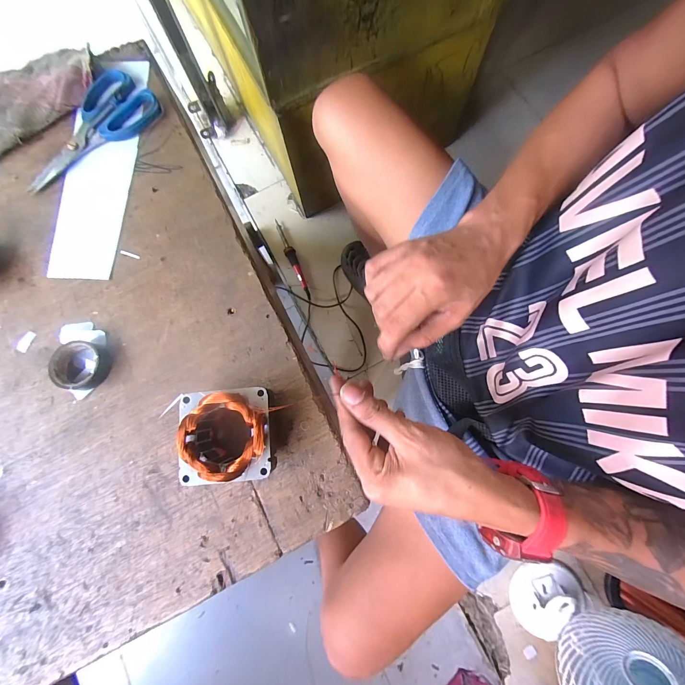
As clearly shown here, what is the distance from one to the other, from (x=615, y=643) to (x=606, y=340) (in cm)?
58.7

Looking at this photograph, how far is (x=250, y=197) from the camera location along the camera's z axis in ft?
3.015

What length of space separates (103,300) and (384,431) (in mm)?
320

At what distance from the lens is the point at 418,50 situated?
1.881ft

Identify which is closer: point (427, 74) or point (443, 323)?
point (443, 323)

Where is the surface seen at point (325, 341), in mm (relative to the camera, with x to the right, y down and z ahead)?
(-44, -2, 822)

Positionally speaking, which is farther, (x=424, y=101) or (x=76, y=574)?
(x=424, y=101)

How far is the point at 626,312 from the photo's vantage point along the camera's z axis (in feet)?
0.696

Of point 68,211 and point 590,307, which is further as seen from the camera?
point 68,211

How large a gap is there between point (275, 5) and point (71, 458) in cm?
60.4

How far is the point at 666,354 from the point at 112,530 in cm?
45.0

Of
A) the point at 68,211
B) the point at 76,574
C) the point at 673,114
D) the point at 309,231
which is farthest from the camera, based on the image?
the point at 309,231

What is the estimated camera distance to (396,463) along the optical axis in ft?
0.760

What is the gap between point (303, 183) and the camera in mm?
761

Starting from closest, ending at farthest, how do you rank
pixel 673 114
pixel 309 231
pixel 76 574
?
1. pixel 673 114
2. pixel 76 574
3. pixel 309 231

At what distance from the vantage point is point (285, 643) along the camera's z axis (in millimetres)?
838

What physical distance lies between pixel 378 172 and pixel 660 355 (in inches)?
13.68

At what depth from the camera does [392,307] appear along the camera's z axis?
250 mm

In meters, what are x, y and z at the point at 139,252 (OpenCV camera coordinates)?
(-0.221, -0.098, 0.338)

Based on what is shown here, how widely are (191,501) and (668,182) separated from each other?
435mm

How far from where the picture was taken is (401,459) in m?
0.231

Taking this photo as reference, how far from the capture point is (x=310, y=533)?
0.276 m

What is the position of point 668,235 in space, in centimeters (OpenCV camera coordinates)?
(19.1, -6.3, 18.2)
